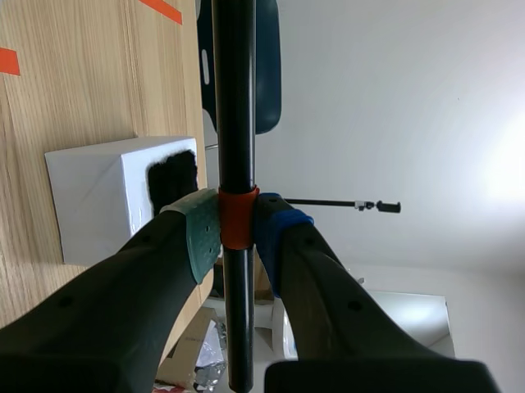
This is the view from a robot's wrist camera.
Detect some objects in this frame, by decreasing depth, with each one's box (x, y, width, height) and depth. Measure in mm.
1. cardboard box: [156, 307, 62, 84], 1820 mm
2. black pole: [285, 198, 116, 15], 1032 mm
3. dark blue chair: [198, 0, 83, 134], 1014 mm
4. white box: [45, 137, 151, 129], 279 mm
5. black pole: [212, 0, 43, 393], 93 mm

